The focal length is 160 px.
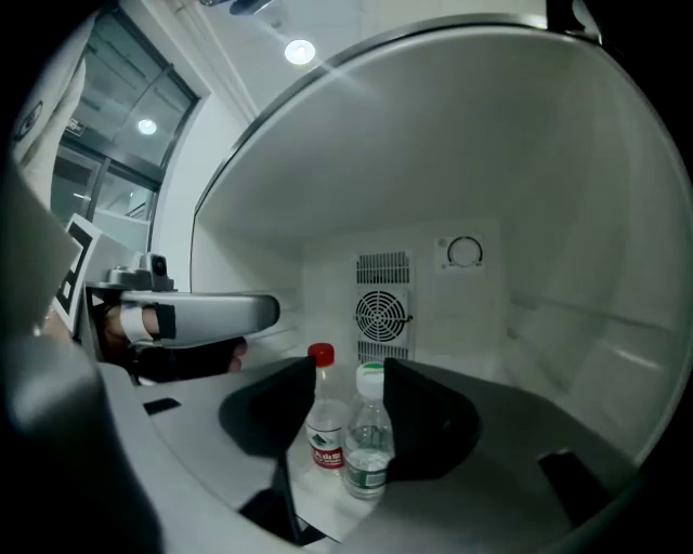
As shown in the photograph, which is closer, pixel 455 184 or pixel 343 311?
pixel 455 184

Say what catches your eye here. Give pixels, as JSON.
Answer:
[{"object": "fridge", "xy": [520, 216]}]

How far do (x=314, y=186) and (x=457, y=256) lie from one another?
0.192 m

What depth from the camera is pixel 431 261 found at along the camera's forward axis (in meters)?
0.212

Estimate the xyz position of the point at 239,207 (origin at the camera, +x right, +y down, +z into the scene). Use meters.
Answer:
(-0.124, -0.080, 0.154)

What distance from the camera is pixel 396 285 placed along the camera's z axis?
239 millimetres

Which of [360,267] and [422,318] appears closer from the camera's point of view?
[422,318]

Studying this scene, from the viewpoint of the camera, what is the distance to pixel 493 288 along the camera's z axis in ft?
0.549

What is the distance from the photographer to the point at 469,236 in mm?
183

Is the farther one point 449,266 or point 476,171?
point 449,266

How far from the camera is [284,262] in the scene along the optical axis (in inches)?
11.79

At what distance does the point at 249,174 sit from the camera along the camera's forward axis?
0.105m

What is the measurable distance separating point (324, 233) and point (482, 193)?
222mm

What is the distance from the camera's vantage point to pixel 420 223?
0.692ft

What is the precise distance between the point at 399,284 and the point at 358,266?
0.073m

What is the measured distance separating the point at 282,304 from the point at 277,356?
4.00 inches

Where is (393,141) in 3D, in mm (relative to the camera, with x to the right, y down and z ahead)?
(27, -84, 81)

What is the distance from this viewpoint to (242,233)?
22.4cm
